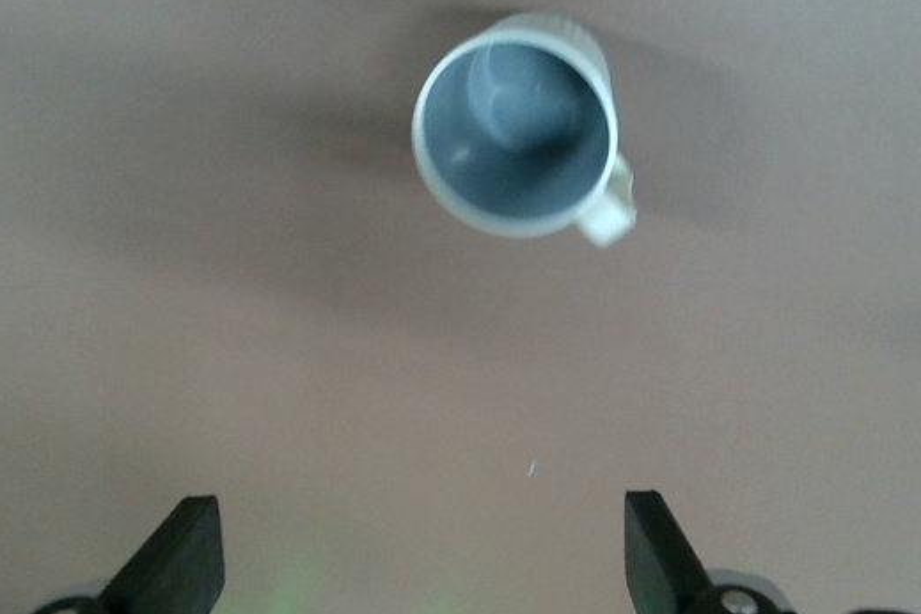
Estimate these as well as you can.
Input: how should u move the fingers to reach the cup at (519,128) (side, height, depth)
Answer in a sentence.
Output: Shift 3.8 cm right, 10.1 cm up and 20.9 cm forward.
